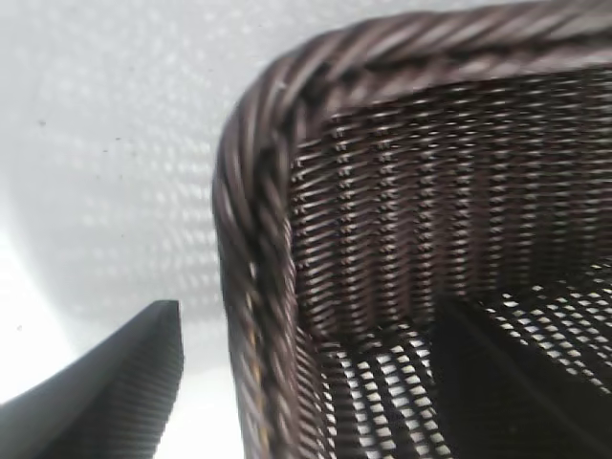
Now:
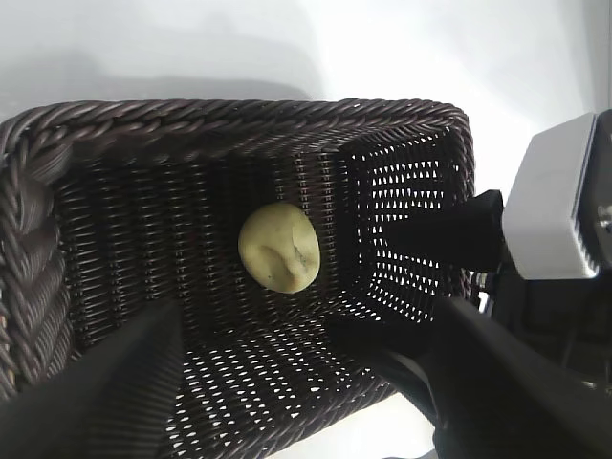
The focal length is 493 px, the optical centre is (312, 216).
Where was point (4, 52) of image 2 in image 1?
out of view
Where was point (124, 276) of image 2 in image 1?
[358, 241]
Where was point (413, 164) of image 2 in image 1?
out of view
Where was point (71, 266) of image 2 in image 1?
[297, 230]
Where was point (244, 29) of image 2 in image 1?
out of view
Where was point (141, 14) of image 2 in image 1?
out of view
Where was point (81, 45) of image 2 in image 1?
out of view
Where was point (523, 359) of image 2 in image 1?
on the gripper
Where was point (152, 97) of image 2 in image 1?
out of view
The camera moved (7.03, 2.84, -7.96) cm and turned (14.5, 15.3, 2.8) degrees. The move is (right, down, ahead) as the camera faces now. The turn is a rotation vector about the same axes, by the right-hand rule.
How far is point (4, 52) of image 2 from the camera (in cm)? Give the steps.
Same point in image 1: out of view, so can't triangulate
Depth ≈ 23.6 cm
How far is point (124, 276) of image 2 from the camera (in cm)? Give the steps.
Same point in image 1: (358, 241)
Lens distortion: small
Corrected for the turn = (358, 241) rotated by (-14.5, -15.3, -2.8) degrees = (228, 373)
Disparity in x = 228 - 124 = 104 px
Pixels from centre = 228 - 312 = -84 px
Depth = (focal length * move right - pixels from centre * move ahead) / disparity = (493 * 7.03 - (-84) * (-7.96)) / 104 = (3465.79 - 668.64) / 104 = 2797.15 / 104 = 26.9 cm
